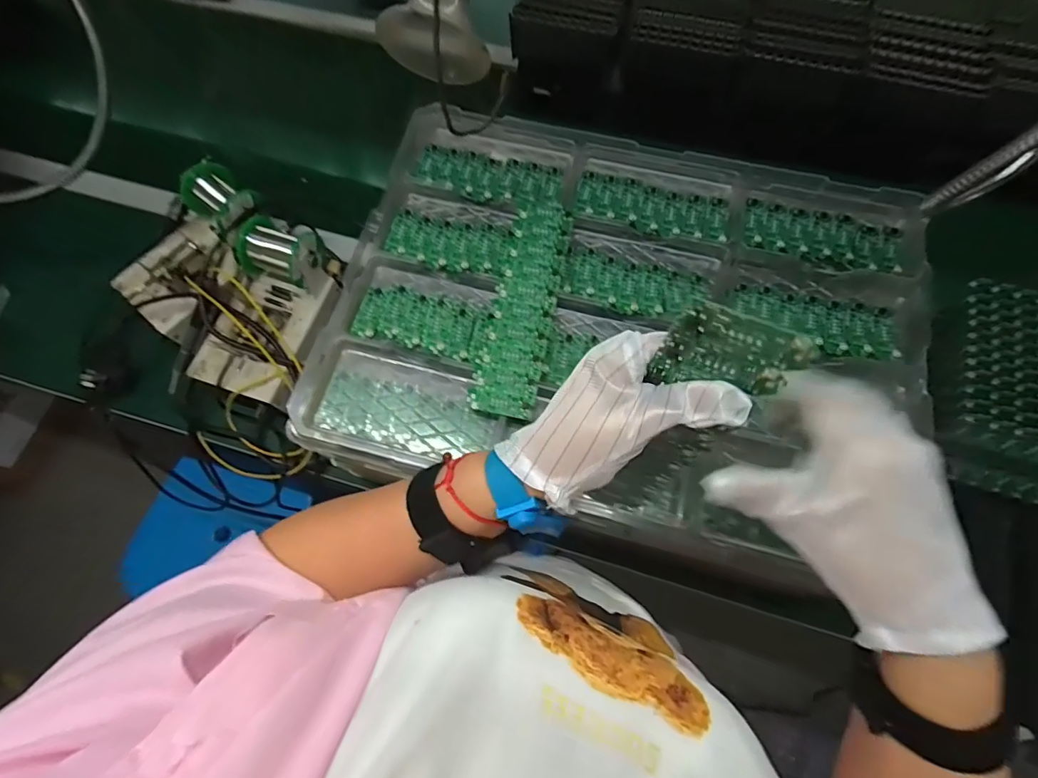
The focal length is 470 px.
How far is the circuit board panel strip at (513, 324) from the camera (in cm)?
45.7
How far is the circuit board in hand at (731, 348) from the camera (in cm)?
22.2
